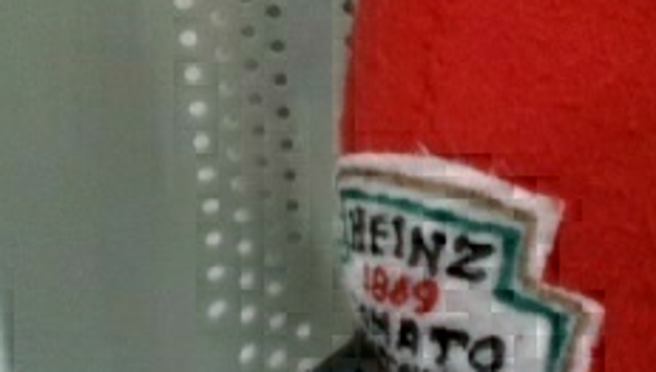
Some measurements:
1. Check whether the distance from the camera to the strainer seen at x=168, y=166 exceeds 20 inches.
Nope
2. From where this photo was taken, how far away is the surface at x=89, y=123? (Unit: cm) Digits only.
18.4
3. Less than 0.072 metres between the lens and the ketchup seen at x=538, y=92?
Nope
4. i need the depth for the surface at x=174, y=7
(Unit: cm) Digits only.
18.1
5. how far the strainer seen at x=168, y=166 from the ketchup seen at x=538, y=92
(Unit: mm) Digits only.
84
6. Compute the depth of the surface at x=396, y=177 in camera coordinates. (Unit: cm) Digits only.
13.9
